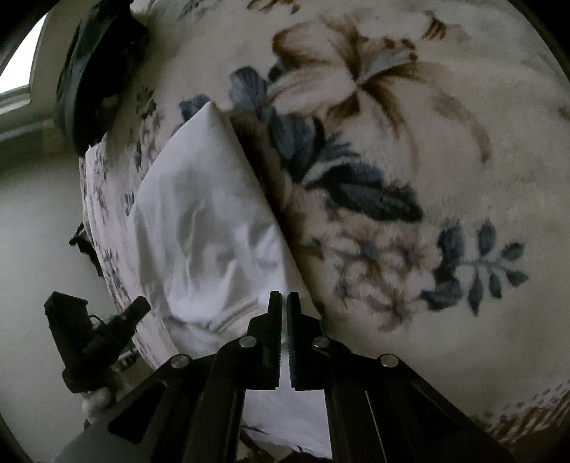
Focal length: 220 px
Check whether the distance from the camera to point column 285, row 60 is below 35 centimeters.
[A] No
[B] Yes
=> B
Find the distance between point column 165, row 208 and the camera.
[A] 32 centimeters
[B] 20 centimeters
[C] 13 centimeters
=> B
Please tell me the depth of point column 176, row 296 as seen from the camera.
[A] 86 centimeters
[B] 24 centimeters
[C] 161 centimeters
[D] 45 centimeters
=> B
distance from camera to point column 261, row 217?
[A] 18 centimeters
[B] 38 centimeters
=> A
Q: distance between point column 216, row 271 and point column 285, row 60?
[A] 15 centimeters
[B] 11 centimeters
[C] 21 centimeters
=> C
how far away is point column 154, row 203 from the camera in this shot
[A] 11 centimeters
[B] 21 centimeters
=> B
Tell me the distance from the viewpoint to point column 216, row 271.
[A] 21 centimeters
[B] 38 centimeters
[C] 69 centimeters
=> A
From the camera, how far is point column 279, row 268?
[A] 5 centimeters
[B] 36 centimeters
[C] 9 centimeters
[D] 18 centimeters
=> D
